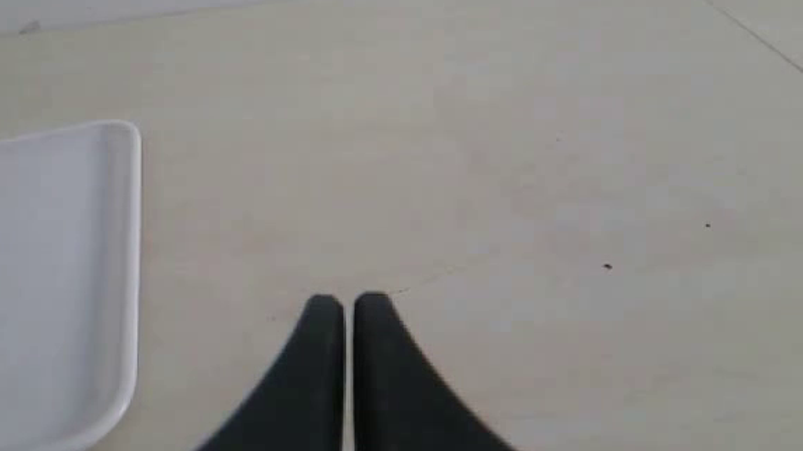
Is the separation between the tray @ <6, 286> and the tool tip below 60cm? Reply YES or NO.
YES.
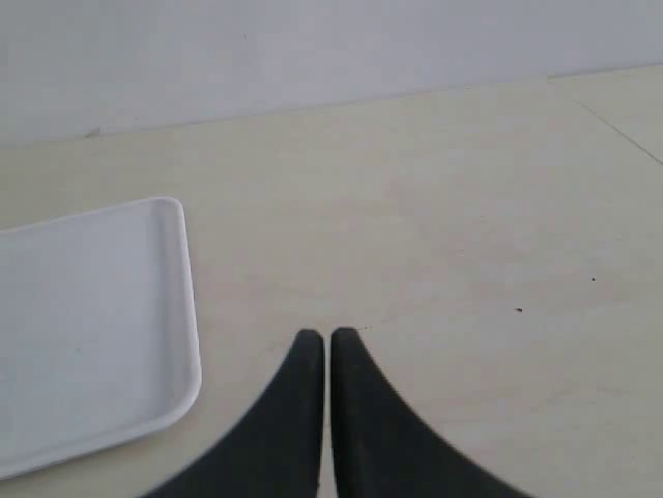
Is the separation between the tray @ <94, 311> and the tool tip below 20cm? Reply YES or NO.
NO.
